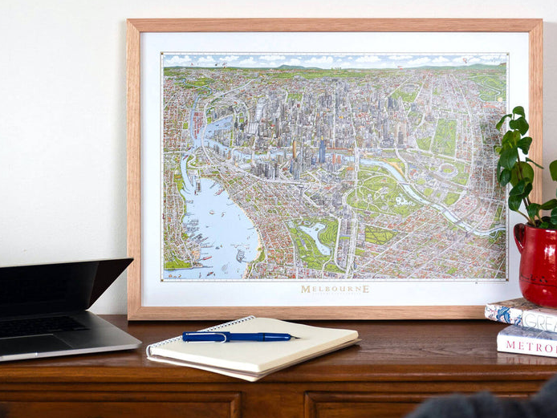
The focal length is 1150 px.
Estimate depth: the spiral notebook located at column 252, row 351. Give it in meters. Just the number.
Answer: 1.345
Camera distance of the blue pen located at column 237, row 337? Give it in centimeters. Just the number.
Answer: 140.7
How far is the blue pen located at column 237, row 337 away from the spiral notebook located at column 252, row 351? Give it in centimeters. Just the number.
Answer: 6.7
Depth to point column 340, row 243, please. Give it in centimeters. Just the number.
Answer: 158.5
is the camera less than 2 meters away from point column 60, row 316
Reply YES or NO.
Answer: YES
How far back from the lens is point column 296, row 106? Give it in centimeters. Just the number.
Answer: 157.8
